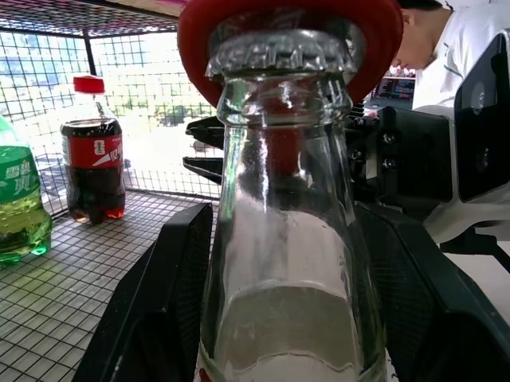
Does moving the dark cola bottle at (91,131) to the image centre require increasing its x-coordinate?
yes
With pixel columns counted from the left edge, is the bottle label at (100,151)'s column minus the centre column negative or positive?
negative
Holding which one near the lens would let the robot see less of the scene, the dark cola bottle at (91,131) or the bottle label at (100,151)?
the dark cola bottle
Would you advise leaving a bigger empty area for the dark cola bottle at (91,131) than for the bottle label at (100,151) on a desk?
yes
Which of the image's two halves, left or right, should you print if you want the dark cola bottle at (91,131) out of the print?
right
